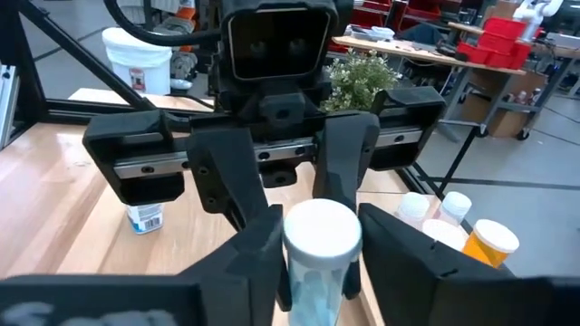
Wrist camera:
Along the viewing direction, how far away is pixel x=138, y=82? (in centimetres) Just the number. 214
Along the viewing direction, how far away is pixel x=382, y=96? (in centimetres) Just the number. 16
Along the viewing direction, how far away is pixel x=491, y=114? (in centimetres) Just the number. 292
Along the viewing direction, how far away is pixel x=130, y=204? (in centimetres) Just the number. 16
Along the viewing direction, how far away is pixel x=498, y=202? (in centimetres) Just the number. 209
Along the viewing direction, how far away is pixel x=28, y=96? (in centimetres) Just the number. 53
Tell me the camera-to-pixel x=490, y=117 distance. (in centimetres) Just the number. 293
